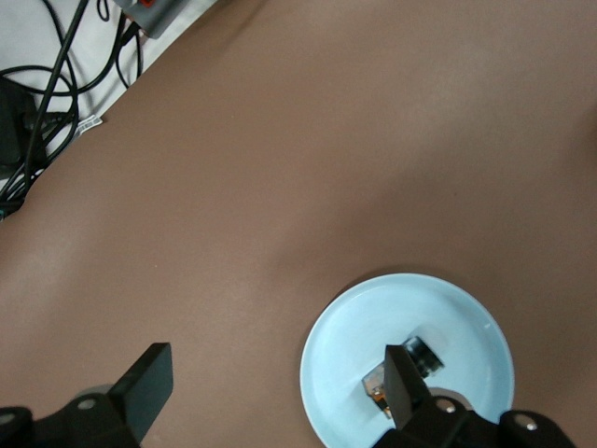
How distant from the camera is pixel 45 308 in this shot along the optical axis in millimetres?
358

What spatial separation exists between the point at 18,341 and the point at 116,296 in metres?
0.111

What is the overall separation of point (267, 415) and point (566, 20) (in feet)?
1.530

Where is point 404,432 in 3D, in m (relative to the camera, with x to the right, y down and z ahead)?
(0.025, 0.049, 0.087)

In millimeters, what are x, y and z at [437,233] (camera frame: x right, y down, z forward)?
(127, 5, 338)

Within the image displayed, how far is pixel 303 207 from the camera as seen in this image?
1.134 feet

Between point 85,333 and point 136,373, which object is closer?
point 136,373

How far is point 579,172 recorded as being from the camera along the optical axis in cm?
33.1

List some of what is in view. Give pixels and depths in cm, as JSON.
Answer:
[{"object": "plate", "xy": [354, 336], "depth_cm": 33.1}, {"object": "switch", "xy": [422, 356], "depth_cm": 30.9}]

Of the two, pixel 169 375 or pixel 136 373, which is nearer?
pixel 136 373

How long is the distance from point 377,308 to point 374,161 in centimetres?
13.7

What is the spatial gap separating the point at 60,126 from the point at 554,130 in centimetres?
48.0

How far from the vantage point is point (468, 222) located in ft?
1.103

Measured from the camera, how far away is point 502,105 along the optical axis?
33.7cm

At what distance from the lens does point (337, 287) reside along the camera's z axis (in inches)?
13.45

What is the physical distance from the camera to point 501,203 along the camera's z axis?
0.335 metres

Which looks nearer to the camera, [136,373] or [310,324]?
[136,373]

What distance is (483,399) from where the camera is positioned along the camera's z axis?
1.061ft
